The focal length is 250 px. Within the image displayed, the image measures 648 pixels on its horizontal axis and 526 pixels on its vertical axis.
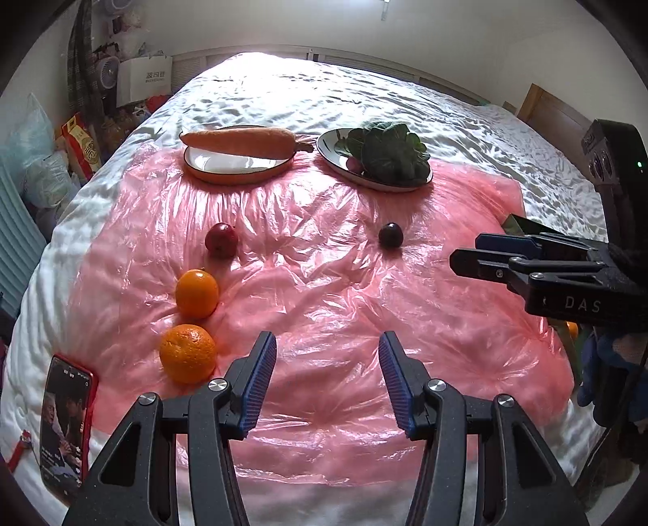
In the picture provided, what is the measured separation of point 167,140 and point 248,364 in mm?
434

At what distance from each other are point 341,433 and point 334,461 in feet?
0.066

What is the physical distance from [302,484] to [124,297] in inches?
8.06

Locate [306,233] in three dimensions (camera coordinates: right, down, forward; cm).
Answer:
(-1.9, -3.9, 24.5)

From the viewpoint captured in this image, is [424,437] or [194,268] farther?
[194,268]

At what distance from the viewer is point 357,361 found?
0.565 feet

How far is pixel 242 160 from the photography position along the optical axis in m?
0.317

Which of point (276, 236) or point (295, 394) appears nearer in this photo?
point (295, 394)

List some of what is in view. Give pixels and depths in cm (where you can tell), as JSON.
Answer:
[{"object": "red phone", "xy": [65, 416]}, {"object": "striped plate", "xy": [329, 151]}, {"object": "small red fruit", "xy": [220, 239], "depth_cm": 21.4}, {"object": "dark plum", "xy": [391, 234], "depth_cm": 25.4}, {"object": "orange-rimmed plate", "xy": [239, 166], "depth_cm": 30.9}, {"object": "pink plastic sheet", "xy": [324, 283], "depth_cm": 21.1}]

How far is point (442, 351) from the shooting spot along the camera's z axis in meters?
0.184

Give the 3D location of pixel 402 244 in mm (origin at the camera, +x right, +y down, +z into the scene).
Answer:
(85, -31, 263)

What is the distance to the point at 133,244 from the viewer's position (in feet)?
0.637

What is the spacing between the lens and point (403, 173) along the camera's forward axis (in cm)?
30.9

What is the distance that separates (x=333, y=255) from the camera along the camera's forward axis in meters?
0.233

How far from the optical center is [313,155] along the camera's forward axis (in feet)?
1.169

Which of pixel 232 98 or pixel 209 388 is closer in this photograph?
pixel 209 388

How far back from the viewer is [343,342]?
0.179 m

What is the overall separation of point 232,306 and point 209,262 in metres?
0.055
